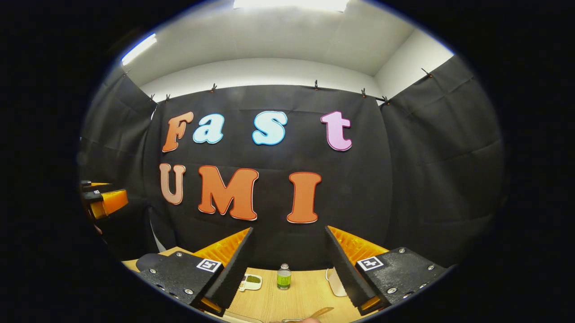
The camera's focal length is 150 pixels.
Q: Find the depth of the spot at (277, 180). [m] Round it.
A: 0.72 m
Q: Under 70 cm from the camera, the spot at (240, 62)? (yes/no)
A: No
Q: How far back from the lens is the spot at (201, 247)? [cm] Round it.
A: 63 cm
